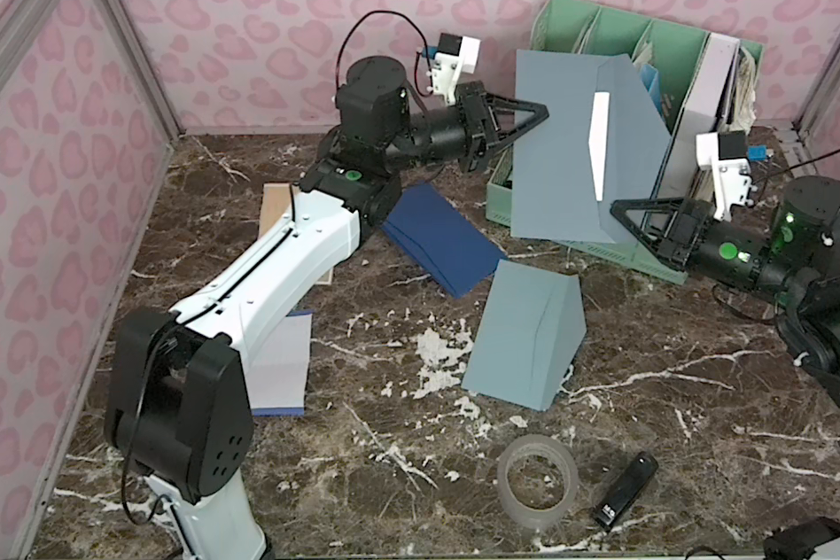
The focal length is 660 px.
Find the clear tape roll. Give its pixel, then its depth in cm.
(544, 444), 82.7 cm
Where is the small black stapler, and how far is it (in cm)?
(624, 494), 79.6 cm
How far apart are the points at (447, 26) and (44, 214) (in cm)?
66.5
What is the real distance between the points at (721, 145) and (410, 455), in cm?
54.5
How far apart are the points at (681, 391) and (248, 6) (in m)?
0.881
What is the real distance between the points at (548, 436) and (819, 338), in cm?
43.6
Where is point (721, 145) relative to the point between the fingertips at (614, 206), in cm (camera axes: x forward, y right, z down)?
-4.7, 9.4, -6.1
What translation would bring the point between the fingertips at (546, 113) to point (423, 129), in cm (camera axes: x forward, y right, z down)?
-5.0, -13.2, 2.2
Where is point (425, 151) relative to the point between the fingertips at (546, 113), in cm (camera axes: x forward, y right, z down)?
-4.6, -13.0, 4.4
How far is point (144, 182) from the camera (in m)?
1.197
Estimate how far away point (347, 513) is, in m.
0.817
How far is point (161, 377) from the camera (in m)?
0.518
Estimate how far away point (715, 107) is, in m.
0.893
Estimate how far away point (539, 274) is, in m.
1.036
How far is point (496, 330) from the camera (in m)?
0.974
